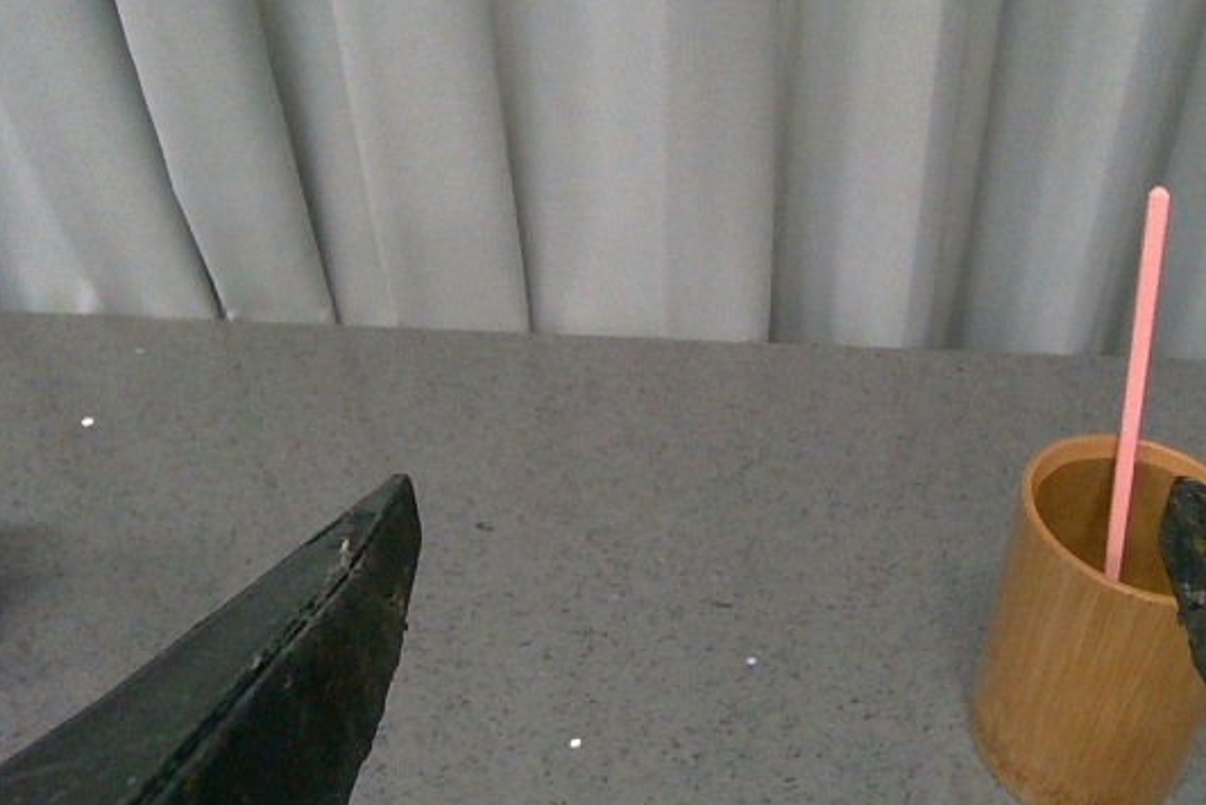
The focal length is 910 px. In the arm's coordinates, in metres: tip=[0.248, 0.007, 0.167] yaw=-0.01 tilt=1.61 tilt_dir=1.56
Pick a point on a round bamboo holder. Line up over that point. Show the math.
Round bamboo holder: at (1089, 704)
Where the gripper would land: below the picture
Gap right in the picture ~ 0.122 m
Gap up in the picture ~ 0.131 m
Picture right, in the arm's axes = (cos(yaw), sin(yaw)) = (cos(-0.01), sin(-0.01)) = (1.000, -0.010)
Picture up, in the arm's axes = (-sin(yaw), cos(yaw)) = (0.010, 1.000)
Move = gap right * picture right + gap up * picture up = 0.122 * (1.000, -0.010) + 0.131 * (0.010, 1.000) = (0.123, 0.130) m
Target = tip + move = (0.248, 0.007) + (0.123, 0.130) = (0.371, 0.137) m
Length of the move = sqrt(0.123**2 + 0.130**2) = 0.179 m
Lined up before the move (within 0.02 m)? 0.179 >= 0.02, so no
